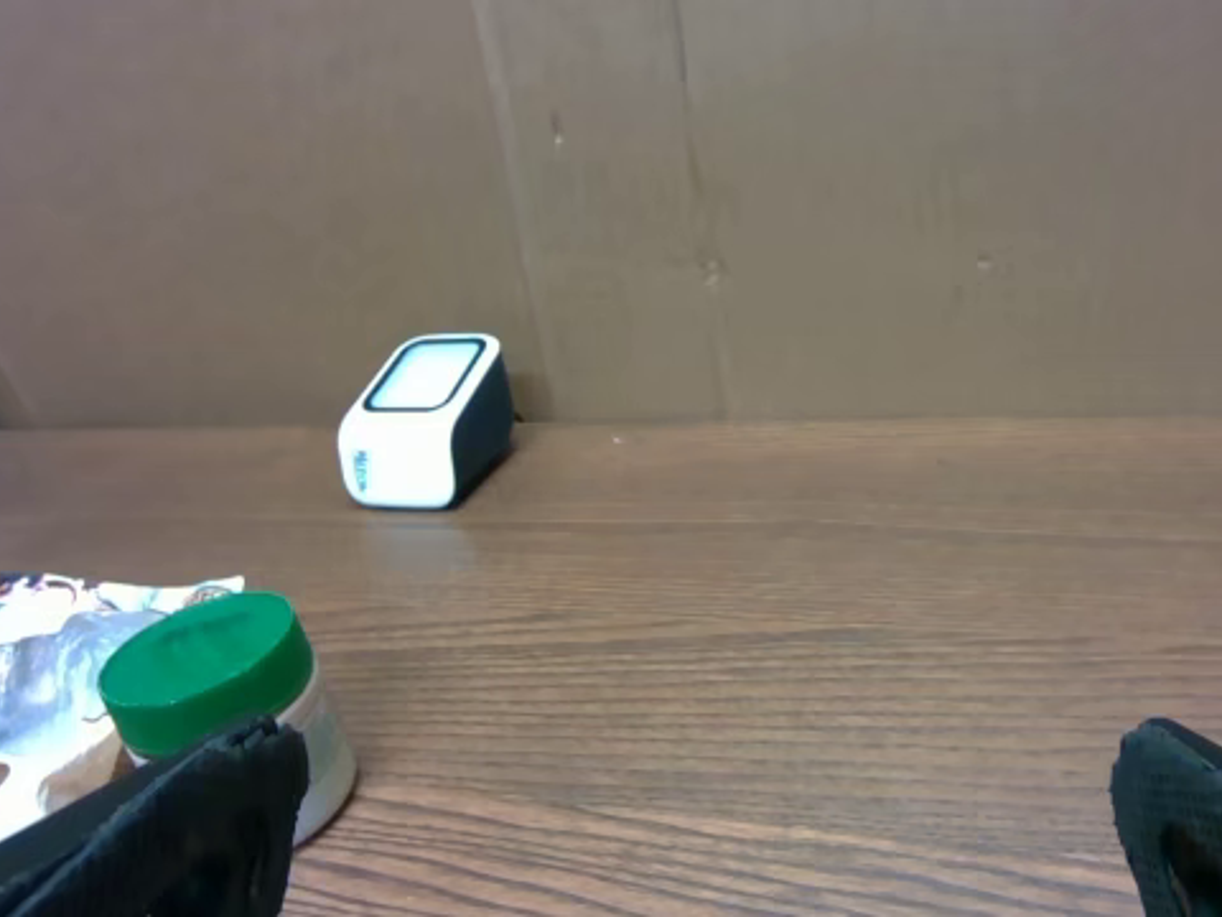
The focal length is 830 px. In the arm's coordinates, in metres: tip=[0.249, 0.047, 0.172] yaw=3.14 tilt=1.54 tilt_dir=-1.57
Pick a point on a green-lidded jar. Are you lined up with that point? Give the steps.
Green-lidded jar: pixel (210, 671)
Where the gripper would land if it went straight down: below the picture
Error right in the picture ≈ -0.196 m
Error up in the picture ≈ 0.157 m
Picture right, in the arm's axes = (cos(yaw), sin(yaw)) = (cos(3.14), sin(3.14)) = (-1.000, 0.002)
Picture up, in the arm's axes = (-sin(yaw), cos(yaw)) = (-0.002, -1.000)
Move = error right * picture right + error up * picture up = -0.196 * (-1.000, 0.002) + 0.157 * (-0.002, -1.000) = (0.196, -0.157) m
Target = tip + move = (0.249, 0.047) + (0.196, -0.157) = (0.445, -0.110) m
Length of the move = sqrt(0.196^2 + (-0.157)^2) = 0.251 m
Lined up (within 0.02 m)? 0.251 >= 0.02, so no
